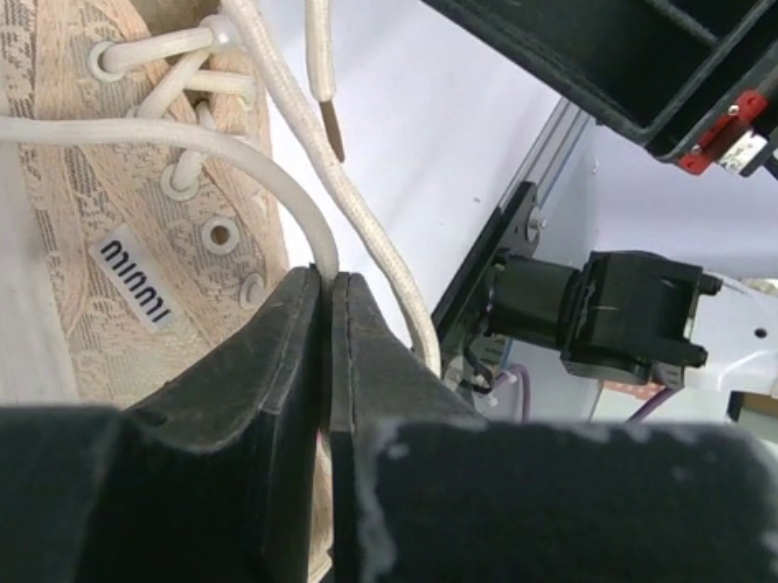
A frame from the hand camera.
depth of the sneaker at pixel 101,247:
0.161 m
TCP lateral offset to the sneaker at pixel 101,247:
left: 0.053 m
